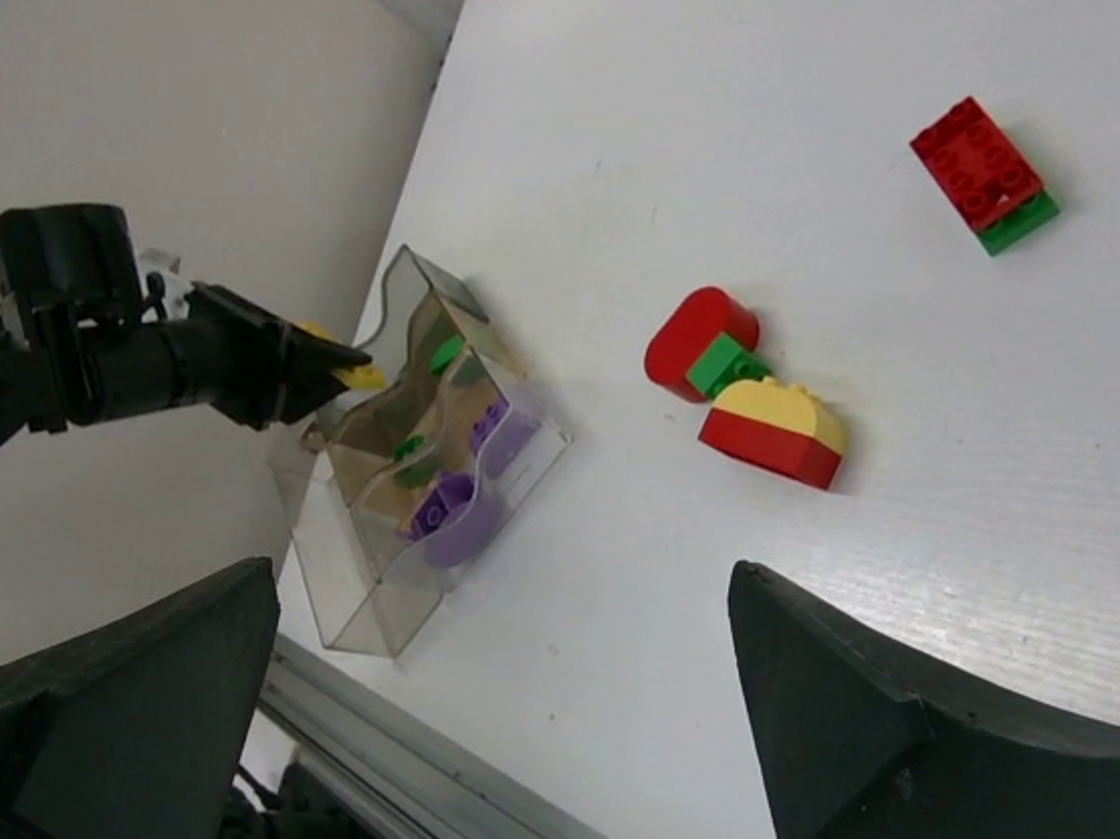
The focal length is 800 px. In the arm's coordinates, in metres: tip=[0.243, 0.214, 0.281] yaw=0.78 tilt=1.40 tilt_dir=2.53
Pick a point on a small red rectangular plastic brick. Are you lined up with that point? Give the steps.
Small red rectangular plastic brick: at (971, 160)
Spot straight below the gripper: (1002, 726)
Gap right in the image ≈ 0.057 m (measured parallel to the ground, though from here the point appears left of the landing spot)
Gap up in the image ≈ 0.236 m
Image right, in the arm's axes = (cos(yaw), sin(yaw)) = (cos(0.78), sin(0.78)) = (0.711, 0.703)
Image up, in the arm's axes = (-sin(yaw), cos(yaw)) = (-0.703, 0.711)
Move = gap right × image right + gap up × image up = 0.057 × (0.711, 0.703) + 0.236 × (-0.703, 0.711) = (-0.125, 0.208) m
New position = tip + move = (0.243, 0.214) + (-0.125, 0.208) = (0.118, 0.422) m
Length of the move = √((-0.125)² + 0.208²) = 0.243 m
Lined up (within 0.02 m)? 0.243 ≥ 0.02, so no
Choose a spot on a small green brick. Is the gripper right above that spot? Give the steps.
Small green brick: at (725, 362)
Spot straight below the gripper: (1002, 726)
Gap right in the image ≈ -0.077 m
Gap up in the image ≈ 0.191 m
Image right, in the arm's axes = (cos(yaw), sin(yaw)) = (cos(0.78), sin(0.78)) = (0.711, 0.703)
Image up, in the arm's axes = (-sin(yaw), cos(yaw)) = (-0.703, 0.711)
Move = gap right × image right + gap up × image up = -0.077 × (0.711, 0.703) + 0.191 × (-0.703, 0.711) = (-0.189, 0.082) m
New position = tip + move = (0.243, 0.214) + (-0.189, 0.082) = (0.054, 0.296) m
Length of the move = √((-0.189)² + 0.082²) = 0.206 m
Lined up (within 0.02 m)? 0.206 ≥ 0.02, so no
